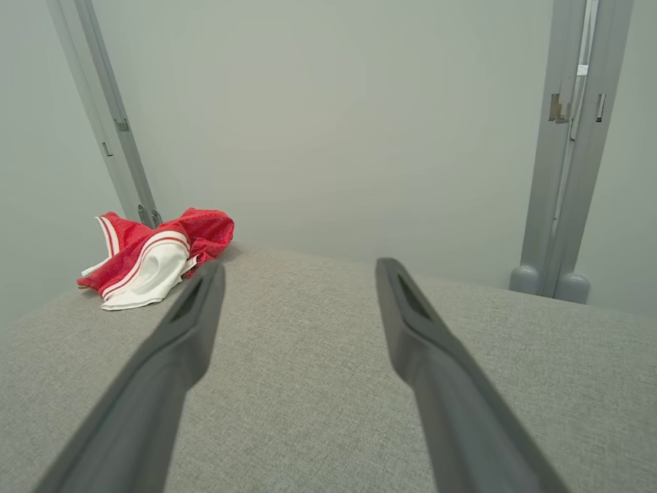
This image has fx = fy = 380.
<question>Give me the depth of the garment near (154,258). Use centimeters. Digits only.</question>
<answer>40.6</answer>
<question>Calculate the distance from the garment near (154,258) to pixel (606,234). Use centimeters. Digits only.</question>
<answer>61.3</answer>
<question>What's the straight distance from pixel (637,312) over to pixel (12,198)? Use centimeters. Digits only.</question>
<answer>117.0</answer>
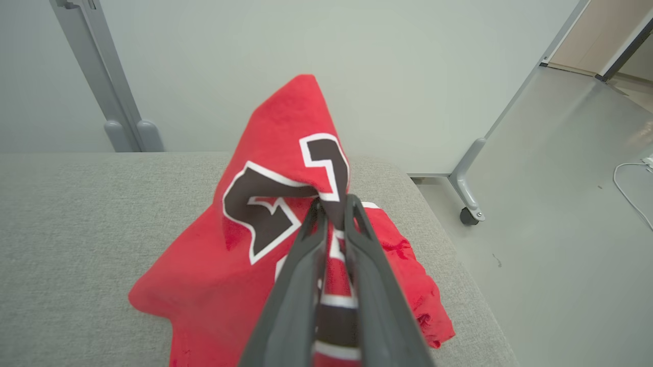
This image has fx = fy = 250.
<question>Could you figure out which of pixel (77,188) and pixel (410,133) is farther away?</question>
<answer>pixel (410,133)</answer>
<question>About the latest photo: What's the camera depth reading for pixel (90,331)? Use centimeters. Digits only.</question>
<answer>18.6</answer>
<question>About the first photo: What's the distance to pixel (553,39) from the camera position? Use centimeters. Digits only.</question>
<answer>49.8</answer>
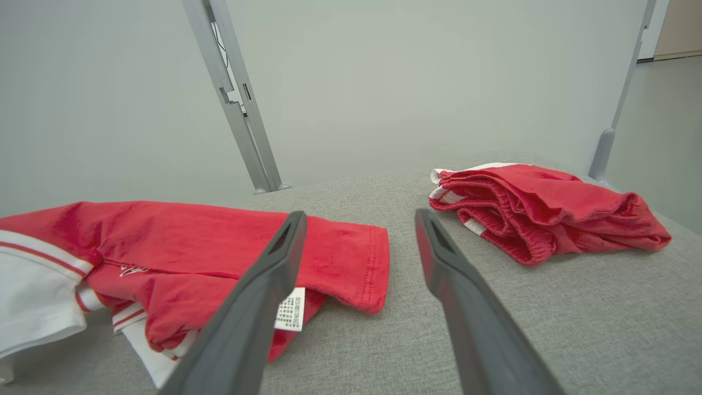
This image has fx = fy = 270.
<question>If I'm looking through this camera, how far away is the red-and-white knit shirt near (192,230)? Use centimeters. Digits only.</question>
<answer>22.6</answer>
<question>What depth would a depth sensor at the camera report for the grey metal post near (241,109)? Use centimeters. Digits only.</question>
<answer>64.4</answer>
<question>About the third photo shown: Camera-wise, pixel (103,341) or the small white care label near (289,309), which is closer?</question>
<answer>small white care label near (289,309)</answer>
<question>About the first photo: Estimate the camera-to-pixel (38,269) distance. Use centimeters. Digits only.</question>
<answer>81.0</answer>
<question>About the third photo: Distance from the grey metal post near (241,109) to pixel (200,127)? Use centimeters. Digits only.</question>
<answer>10.9</answer>
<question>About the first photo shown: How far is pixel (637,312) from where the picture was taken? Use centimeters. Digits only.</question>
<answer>59.4</answer>
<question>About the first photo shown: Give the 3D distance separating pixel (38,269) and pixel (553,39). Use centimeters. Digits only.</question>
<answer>106.3</answer>
